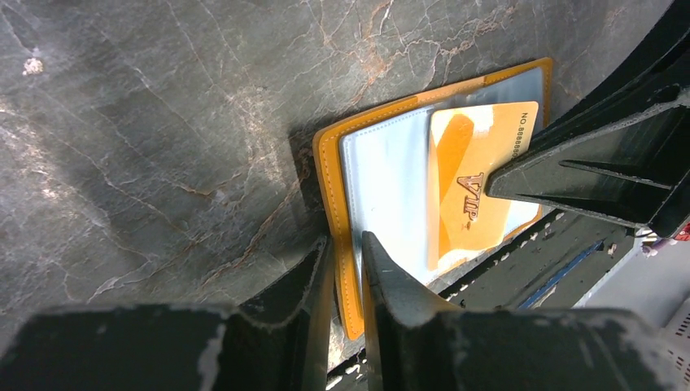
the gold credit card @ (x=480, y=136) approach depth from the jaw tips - 4.6 cm.
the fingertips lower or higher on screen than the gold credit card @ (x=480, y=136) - Lower.
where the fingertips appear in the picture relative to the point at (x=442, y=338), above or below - Above.
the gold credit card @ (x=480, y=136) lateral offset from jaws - Right by 6.3 cm.
